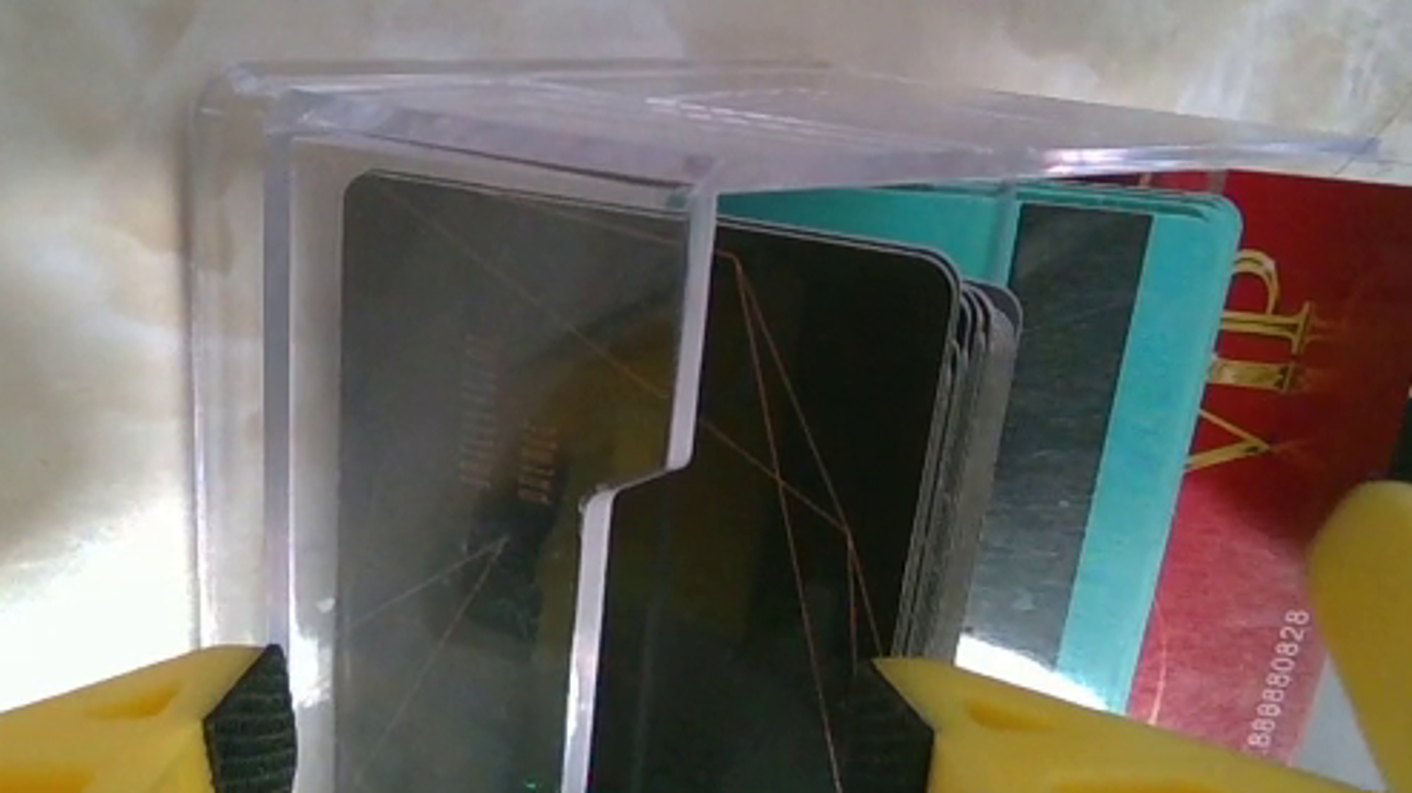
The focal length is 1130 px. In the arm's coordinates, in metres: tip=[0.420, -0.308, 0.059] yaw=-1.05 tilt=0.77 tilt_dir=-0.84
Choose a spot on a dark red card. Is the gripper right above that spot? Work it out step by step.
Dark red card: at (1341, 264)
Spot straight below the gripper: (508, 662)
Error right in the image ≈ 0.089 m
Error up in the image ≈ 0.027 m
Image right, in the arm's axes = (cos(yaw), sin(yaw)) = (cos(-1.05), sin(-1.05)) = (0.498, -0.867)
Image up, in the arm's axes = (-sin(yaw), cos(yaw)) = (0.867, 0.498)
Move = error right × image right + error up × image up = 0.089 × (0.498, -0.867) + 0.027 × (0.867, 0.498) = (0.068, -0.064) m
New position = tip + move = (0.420, -0.308) + (0.068, -0.064) = (0.488, -0.372) m
Distance to move = √(0.068² + (-0.064)²) = 0.093 m
Lined up (within 0.02 m)? 0.093 ≥ 0.02, so no
